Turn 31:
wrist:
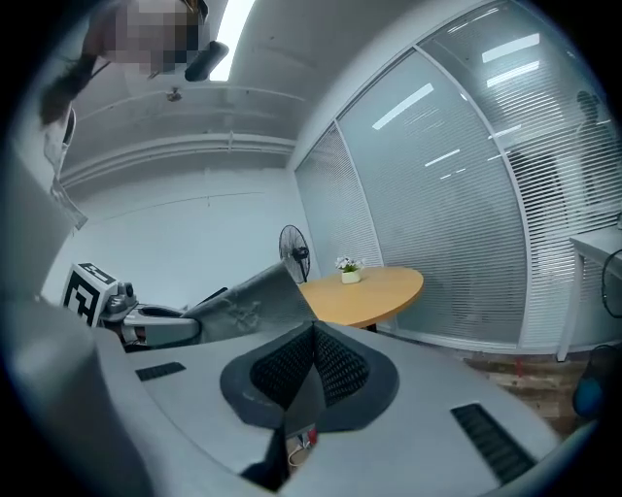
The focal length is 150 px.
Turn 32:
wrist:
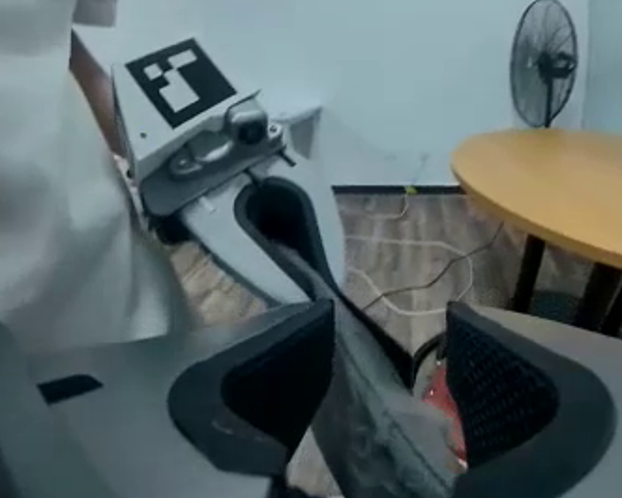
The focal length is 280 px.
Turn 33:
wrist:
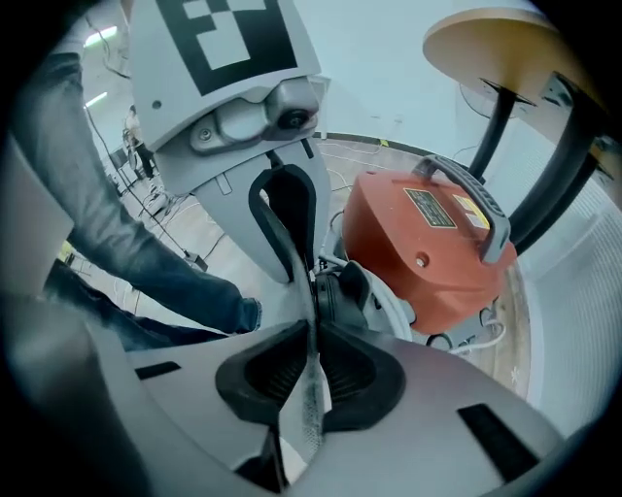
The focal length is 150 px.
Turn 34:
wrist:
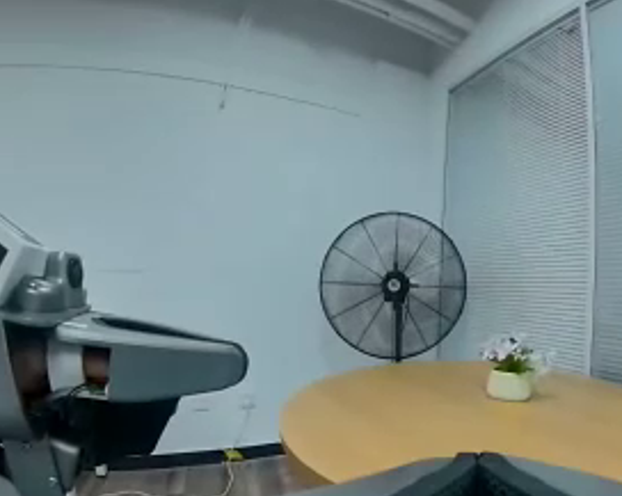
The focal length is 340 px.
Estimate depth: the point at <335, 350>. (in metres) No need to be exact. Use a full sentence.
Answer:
Looking through the camera, the point at <335, 350> is about 2.11 m away.
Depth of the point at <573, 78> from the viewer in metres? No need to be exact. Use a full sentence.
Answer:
From the lens, the point at <573, 78> is about 1.12 m away.
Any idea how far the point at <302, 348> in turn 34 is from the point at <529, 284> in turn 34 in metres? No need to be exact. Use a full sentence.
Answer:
The direct distance between the point at <302, 348> in turn 34 and the point at <529, 284> in turn 34 works out to 1.35 m.
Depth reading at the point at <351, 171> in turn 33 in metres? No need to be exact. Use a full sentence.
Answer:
Seen from the camera, the point at <351, 171> in turn 33 lies at a depth of 1.05 m.
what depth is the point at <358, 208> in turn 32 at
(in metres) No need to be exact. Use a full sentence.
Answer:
The point at <358, 208> in turn 32 lies at roughly 2.07 m from the camera.
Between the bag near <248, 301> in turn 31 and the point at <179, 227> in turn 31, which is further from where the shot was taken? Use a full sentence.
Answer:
Between the point at <179, 227> in turn 31 and the bag near <248, 301> in turn 31, the one lying at greater depth is the point at <179, 227> in turn 31.
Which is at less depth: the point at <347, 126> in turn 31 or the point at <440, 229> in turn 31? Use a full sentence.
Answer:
The nearer to the camera, of the point at <347, 126> in turn 31 and the point at <440, 229> in turn 31, is the point at <440, 229> in turn 31.
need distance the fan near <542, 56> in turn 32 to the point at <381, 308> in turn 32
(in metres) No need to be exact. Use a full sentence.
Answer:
Measured in 3D, the distance from the fan near <542, 56> in turn 32 to the point at <381, 308> in turn 32 is 1.62 m.
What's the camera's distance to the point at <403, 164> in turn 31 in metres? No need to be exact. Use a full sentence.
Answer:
Relative to the camera, the point at <403, 164> in turn 31 sits at a depth of 0.92 m.
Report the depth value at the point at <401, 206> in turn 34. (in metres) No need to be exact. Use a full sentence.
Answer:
Along the camera's viewing axis, the point at <401, 206> in turn 34 is 2.23 m out.
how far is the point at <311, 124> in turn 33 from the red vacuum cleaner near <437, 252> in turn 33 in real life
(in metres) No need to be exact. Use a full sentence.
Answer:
Going straight from the red vacuum cleaner near <437, 252> in turn 33 to the point at <311, 124> in turn 33 covers 0.13 m.
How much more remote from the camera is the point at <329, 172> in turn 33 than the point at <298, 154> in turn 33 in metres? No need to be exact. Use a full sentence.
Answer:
Relative to the point at <298, 154> in turn 33, the point at <329, 172> in turn 33 is further back by 0.96 m.
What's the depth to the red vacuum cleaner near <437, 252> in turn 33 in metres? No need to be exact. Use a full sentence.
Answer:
The photo places the red vacuum cleaner near <437, 252> in turn 33 at a depth of 0.09 m.
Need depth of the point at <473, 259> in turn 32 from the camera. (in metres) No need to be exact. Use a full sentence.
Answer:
From where the picture was taken, the point at <473, 259> in turn 32 is about 1.39 m away.
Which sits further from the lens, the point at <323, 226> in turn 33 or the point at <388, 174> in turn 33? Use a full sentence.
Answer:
Comparing the point at <388, 174> in turn 33 with the point at <323, 226> in turn 33, the object at greater depth is the point at <388, 174> in turn 33.
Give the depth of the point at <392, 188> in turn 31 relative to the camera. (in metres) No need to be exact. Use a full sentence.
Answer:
The point at <392, 188> in turn 31 appears at a camera distance of 1.05 m.
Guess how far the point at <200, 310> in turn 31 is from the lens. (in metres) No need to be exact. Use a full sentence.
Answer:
Looking through the camera, the point at <200, 310> in turn 31 is about 0.16 m away.
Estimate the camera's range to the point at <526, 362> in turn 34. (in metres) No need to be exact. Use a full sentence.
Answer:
Measured from the camera, the point at <526, 362> in turn 34 is 0.71 m away.
